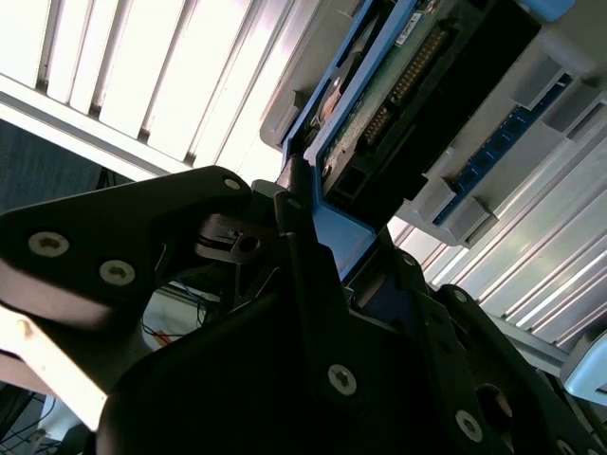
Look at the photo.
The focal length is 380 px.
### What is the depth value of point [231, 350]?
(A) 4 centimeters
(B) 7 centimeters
B

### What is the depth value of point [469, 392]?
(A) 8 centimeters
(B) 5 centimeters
A

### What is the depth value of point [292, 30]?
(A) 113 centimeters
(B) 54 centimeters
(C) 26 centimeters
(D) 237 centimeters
C

